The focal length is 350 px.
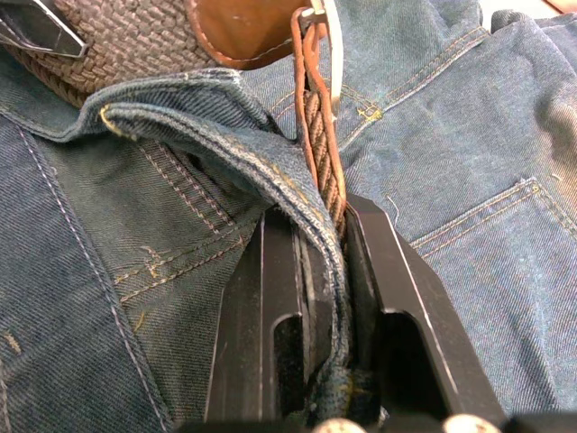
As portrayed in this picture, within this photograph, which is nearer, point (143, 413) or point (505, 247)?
point (143, 413)

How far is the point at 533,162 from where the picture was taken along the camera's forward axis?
0.21 m

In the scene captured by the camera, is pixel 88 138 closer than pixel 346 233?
No

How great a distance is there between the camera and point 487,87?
22.7 centimetres

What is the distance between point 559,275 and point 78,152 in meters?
0.23

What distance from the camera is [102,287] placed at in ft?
0.39

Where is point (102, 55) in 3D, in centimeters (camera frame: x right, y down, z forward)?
(-6.0, -5.2, 11.5)

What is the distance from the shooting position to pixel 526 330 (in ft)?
0.51

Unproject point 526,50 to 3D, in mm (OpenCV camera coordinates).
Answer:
(162, -112, 238)

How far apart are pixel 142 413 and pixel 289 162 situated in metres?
0.09

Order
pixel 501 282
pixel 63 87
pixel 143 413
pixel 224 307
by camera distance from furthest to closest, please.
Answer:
1. pixel 501 282
2. pixel 63 87
3. pixel 143 413
4. pixel 224 307

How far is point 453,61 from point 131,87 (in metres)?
0.21

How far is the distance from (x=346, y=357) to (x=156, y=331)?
0.08 metres

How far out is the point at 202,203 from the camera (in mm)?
138

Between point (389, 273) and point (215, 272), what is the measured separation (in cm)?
8.0

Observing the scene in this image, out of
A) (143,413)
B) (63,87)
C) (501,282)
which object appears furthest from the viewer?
(501,282)

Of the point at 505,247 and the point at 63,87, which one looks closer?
the point at 63,87

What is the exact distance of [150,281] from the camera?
4.81 inches

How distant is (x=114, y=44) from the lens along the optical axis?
4.41 inches

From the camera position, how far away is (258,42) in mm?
104

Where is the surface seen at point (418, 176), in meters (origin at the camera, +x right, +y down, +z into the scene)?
(0.069, -0.020, 0.187)

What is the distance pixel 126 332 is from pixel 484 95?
0.24m

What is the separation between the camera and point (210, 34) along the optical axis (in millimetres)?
103
